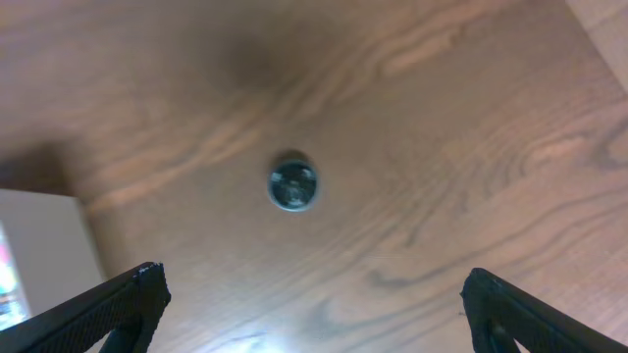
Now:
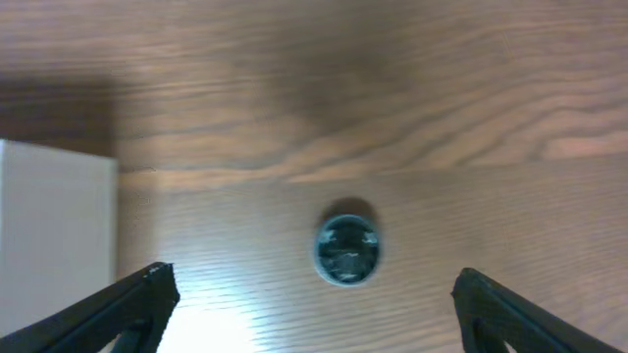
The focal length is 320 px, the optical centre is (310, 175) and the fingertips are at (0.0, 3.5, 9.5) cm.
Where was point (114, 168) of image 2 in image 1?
[78, 203]
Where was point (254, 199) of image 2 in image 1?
[193, 184]
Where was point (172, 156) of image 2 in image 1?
[116, 178]
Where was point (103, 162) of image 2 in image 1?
[68, 199]
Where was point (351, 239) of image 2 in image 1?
[294, 176]
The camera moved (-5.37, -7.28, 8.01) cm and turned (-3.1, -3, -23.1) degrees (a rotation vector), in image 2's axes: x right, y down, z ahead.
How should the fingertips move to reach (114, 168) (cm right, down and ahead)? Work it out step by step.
In image 1: (78, 203)
Lens distortion: small
Without the rotation = (78, 203) rotated by (3.1, 3, 23.1) degrees = (112, 98)
Shift in y = 98 - 168 = -70 px
Pixels from centre = 98 - 175 = -77 px
Depth = (focal length × move down - pixels from centre × move ahead) / shift = (320 × (-7.28) - (-77) × 8.01) / (-70) = (-2329.6 - (-616.77)) / (-70) = -1712.83 / (-70) = 24.5 cm
Right of the camera ≈ -15.3 cm
Down from the camera ≈ -0.5 cm
From the fingertips = (right, down, depth) - fingertips = (-15.3, -0.5, 24.5) - (0.0, 3.5, 9.5) = (-15.3, -4.0, 15.0) cm
Would the fingertips close on that exact spot? no
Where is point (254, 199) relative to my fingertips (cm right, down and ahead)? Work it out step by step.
In image 1: (193, 184)
Lens distortion: small
Without the rotation = (193, 184) rotated by (3.1, 3, 23.1) degrees = (220, 124)
Shift in y = 124 - 199 = -75 px
Pixels from centre = 124 - 175 = -51 px
Depth = (focal length × move down - pixels from centre × move ahead) / shift = (320 × (-7.28) - (-51) × 8.01) / (-75) = (-2329.6 - (-408.51)) / (-75) = -1921.09 / (-75) = 25.6 cm
Right of the camera = (x - centre x) × depth / focal length = (254 - 310) × 25.6 / 320 = -4.5 cm
Down from the camera = (y - centre y) × depth / focal length = (199 - 175) × 25.6 / 320 = 1.9 cm
From the fingertips = (right, down, depth) - fingertips = (-4.5, 1.9, 25.6) - (0.0, 3.5, 9.5) = (-4.5, -1.6, 16.1) cm
Would the fingertips close on that exact spot? no
